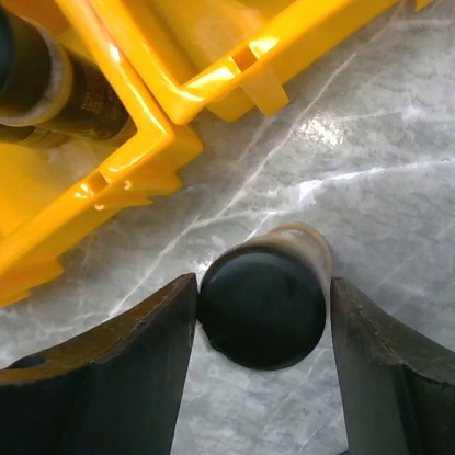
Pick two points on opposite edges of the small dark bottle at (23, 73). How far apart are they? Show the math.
Real size ≈ 3.7 cm
Edge pixels: (11, 125), (35, 24)
Size in the image = √((35 − 11)² + (125 − 24)²) = 104 px
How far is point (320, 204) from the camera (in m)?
0.229
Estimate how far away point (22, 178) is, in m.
0.250
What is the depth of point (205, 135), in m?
0.234
